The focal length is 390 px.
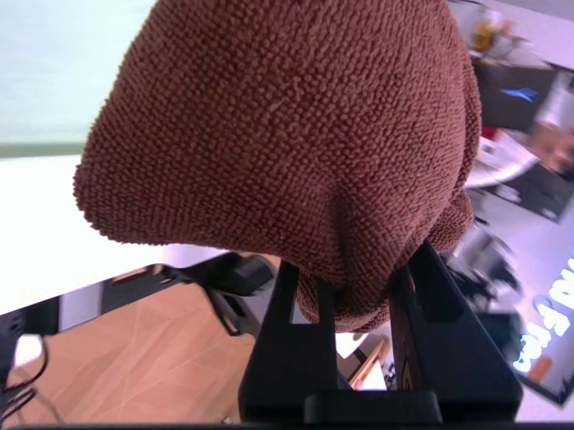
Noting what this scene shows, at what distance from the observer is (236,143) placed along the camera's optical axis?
0.080m

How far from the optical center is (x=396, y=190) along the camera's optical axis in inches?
3.47

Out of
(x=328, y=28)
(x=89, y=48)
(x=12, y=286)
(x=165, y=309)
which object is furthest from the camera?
(x=165, y=309)

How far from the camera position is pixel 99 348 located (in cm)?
159.5

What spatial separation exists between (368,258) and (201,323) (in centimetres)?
215.0

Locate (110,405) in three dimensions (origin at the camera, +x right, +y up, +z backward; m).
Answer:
(-0.788, -0.857, -1.790)

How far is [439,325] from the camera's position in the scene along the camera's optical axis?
7.8 cm

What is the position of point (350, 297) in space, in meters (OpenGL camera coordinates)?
(0.017, -0.022, -0.102)

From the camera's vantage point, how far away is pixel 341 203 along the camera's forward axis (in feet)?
0.292

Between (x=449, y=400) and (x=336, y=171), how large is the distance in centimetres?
5.0

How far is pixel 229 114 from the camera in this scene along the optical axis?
0.078 meters

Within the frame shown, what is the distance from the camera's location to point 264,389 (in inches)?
2.81

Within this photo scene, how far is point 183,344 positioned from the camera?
2.061 metres

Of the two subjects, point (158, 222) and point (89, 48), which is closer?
point (158, 222)

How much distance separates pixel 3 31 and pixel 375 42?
0.266 m

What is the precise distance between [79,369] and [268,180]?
70.38 inches

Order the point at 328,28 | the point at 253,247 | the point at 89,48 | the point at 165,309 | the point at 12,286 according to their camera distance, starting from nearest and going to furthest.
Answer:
1. the point at 328,28
2. the point at 253,247
3. the point at 89,48
4. the point at 12,286
5. the point at 165,309

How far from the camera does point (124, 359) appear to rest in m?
1.739

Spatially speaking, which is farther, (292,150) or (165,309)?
(165,309)

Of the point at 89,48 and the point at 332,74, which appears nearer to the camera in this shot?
the point at 332,74

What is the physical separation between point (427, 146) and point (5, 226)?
323mm

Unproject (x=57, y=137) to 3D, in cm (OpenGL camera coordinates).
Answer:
(-17.0, 5.8, -30.1)

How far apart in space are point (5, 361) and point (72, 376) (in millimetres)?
1417
